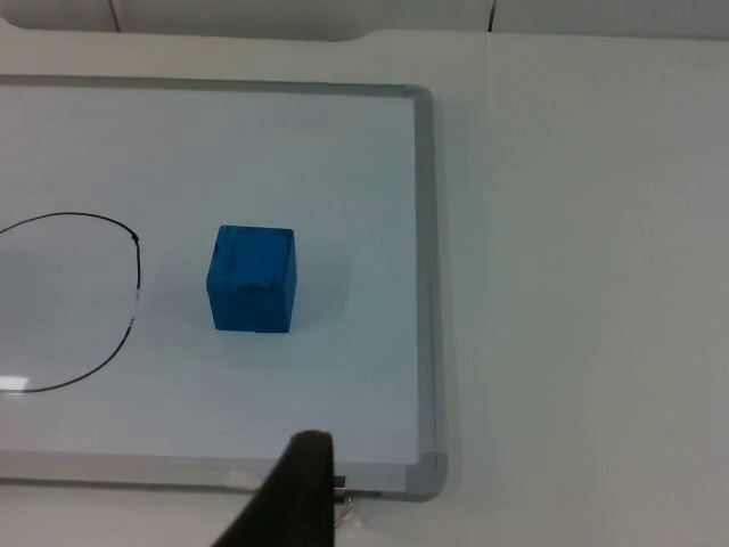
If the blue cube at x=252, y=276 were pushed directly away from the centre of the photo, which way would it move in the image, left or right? left
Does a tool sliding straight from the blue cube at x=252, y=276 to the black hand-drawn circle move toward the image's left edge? yes
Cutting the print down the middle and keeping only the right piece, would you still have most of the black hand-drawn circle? no
